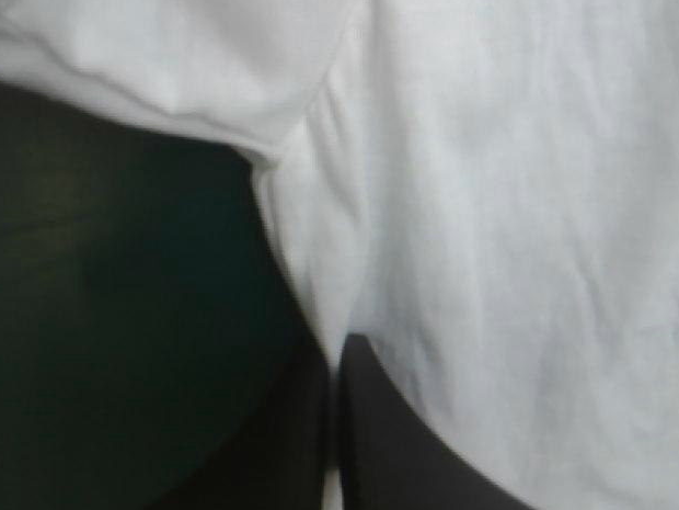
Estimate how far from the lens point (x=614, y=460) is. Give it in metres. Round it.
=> 0.13
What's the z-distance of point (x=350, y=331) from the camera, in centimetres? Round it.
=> 11
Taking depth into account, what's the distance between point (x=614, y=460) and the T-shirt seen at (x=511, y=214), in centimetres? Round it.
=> 7
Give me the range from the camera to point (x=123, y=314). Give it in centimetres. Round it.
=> 11
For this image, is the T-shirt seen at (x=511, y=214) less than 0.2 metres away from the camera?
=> yes
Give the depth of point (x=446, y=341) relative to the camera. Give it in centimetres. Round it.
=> 12
